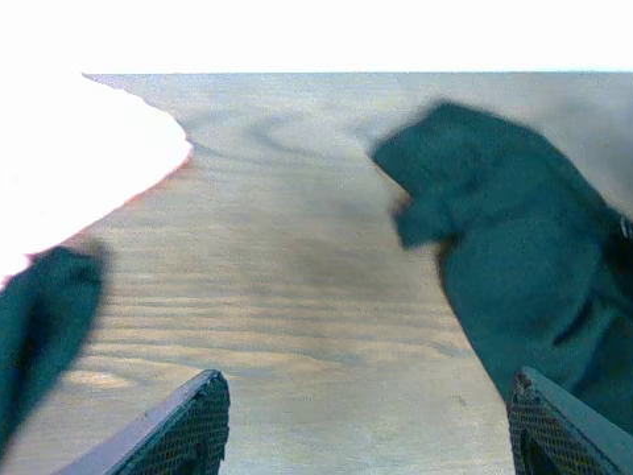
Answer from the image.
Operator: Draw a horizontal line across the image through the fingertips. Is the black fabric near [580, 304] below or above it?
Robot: The black fabric near [580, 304] appears above the fingertips in the image.
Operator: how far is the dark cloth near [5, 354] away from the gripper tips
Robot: approx 29.7 centimeters
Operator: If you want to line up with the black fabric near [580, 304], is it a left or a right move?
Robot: I'm going with right.
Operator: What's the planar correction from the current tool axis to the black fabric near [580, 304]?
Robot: Move 19.3 centimeters to the right and 14.2 centimeters down.
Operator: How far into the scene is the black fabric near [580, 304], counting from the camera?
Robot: I'd estimate 37.0 centimeters.
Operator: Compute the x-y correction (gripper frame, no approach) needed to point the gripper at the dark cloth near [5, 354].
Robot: Aligning the claw with the dark cloth near [5, 354] in the tool frame takes 23.1 centimeters to the left and 11.8 centimeters down.
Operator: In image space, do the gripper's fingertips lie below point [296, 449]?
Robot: No.
